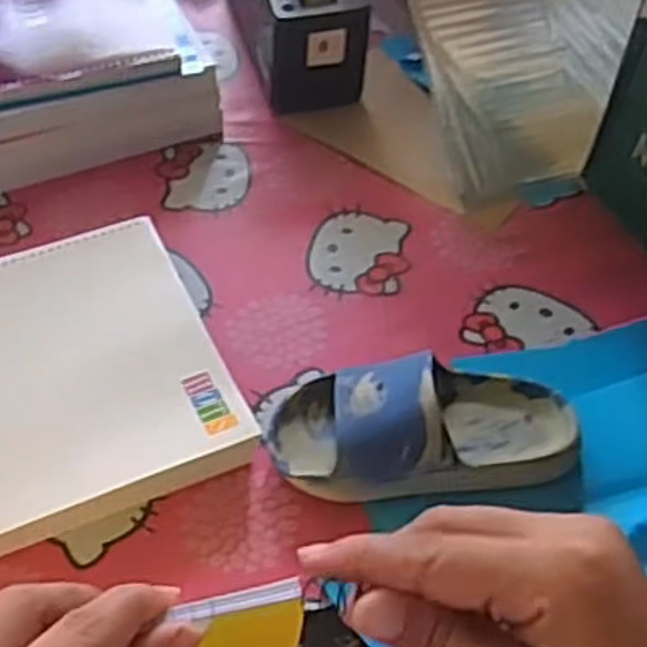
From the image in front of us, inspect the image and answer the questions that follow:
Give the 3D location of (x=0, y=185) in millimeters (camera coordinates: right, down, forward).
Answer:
(-245, -105, 690)

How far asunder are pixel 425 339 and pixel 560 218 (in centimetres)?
15.9

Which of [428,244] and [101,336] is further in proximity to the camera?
[428,244]

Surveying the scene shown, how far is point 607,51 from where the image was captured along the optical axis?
2.410 ft

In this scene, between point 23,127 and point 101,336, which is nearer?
point 101,336

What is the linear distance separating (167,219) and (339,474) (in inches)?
10.26

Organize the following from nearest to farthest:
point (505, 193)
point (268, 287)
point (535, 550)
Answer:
point (535, 550) < point (268, 287) < point (505, 193)

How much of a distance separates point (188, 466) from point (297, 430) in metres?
0.07

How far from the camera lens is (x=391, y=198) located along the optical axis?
2.345ft

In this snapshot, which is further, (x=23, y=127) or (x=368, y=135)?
(x=368, y=135)

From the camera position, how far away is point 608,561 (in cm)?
27.2

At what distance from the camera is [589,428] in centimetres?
57.6

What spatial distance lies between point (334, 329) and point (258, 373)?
64 mm

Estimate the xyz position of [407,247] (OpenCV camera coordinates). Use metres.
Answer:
(0.060, -0.055, 0.684)

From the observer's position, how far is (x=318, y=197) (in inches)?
28.17

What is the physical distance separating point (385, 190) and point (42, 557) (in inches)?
14.64

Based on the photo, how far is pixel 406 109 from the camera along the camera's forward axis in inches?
30.45

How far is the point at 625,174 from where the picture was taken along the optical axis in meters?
0.68

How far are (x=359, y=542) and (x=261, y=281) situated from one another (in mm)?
384

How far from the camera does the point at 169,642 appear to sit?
282 millimetres

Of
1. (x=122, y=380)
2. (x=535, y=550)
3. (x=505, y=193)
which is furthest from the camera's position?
(x=505, y=193)

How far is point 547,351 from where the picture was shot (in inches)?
24.88

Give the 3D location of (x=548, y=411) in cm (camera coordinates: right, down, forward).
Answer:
(13.4, 5.2, 57.6)
